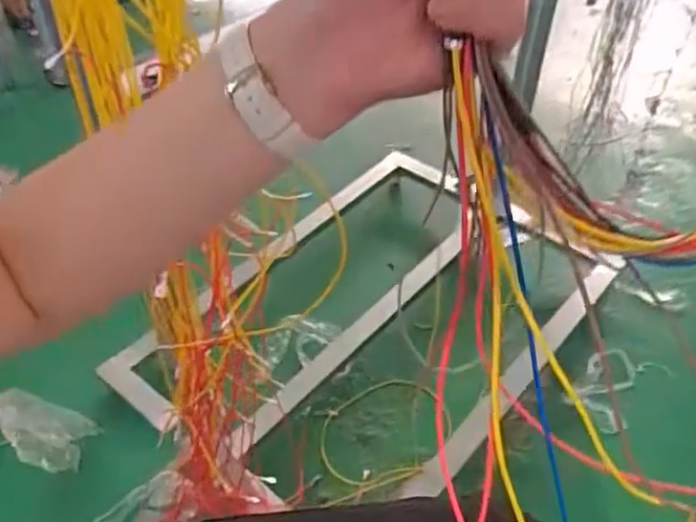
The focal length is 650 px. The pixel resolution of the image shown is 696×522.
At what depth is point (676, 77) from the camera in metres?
1.939

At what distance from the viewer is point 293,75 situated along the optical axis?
0.262 metres

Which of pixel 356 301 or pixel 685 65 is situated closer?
pixel 356 301

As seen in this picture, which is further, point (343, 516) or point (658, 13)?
point (658, 13)

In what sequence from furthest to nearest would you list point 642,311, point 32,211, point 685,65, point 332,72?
point 685,65 > point 642,311 > point 32,211 > point 332,72

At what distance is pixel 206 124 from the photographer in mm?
295

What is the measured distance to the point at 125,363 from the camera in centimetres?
117.8

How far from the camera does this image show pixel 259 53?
0.266 metres

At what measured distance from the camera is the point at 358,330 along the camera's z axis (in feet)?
4.185

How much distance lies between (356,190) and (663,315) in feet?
2.328

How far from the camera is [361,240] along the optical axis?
5.114 ft

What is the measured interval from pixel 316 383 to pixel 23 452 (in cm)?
53.8

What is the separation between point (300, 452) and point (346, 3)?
1059mm

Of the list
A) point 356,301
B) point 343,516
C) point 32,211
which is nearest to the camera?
point 32,211

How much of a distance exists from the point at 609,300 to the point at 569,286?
84 mm

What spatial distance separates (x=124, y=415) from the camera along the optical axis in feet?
4.597

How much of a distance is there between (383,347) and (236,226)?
832 millimetres

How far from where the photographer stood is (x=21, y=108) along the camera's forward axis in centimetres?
180.6

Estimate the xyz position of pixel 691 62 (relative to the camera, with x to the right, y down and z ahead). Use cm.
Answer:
(100.5, -57.8, 194.5)

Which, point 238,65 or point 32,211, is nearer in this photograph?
point 238,65

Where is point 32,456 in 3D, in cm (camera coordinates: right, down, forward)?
(-56.4, 34.9, 113.5)

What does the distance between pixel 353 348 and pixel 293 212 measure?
1.590 ft

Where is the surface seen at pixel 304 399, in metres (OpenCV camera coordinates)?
(-0.083, 0.263, 1.220)
